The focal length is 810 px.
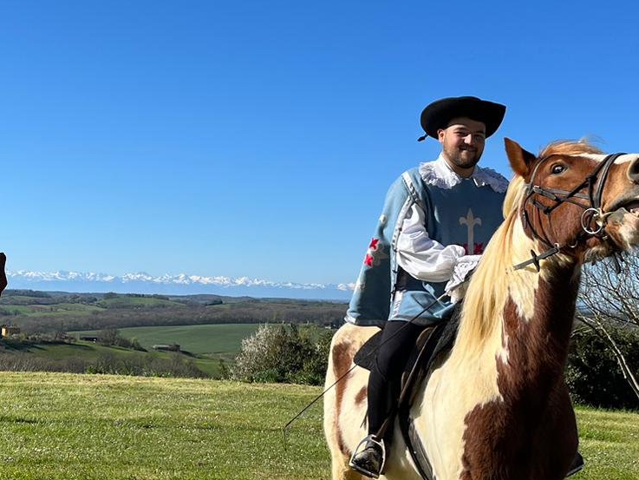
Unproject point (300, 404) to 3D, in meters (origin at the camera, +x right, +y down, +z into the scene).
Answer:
(-0.45, 3.62, 17.84)

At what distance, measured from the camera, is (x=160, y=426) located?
13.4 meters

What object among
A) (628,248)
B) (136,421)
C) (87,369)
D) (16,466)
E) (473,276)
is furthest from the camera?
(87,369)

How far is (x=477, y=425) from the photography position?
12.2ft

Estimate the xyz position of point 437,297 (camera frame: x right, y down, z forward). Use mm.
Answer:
(652, 323, 4624)

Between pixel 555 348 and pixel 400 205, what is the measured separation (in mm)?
1365

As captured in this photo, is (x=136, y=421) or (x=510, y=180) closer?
(x=510, y=180)

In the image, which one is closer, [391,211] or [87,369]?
[391,211]

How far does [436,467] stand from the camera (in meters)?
3.99

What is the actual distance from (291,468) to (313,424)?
5.37 meters

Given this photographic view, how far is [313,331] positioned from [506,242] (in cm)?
3145

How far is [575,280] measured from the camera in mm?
3584

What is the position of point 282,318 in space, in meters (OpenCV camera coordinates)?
(-1.92, 3.90, 40.30)

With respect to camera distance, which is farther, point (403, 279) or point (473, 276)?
point (403, 279)

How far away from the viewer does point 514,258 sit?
3738 mm

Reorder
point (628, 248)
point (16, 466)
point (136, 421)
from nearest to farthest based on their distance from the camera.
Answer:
point (628, 248) → point (16, 466) → point (136, 421)

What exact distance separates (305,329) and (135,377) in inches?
502

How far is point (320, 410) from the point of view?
1866cm

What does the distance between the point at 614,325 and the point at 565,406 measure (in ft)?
90.4

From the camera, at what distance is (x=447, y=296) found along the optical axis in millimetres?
4490

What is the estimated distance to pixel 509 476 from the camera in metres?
3.66

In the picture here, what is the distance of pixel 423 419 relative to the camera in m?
4.13

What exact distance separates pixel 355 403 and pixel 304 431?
9.52 meters
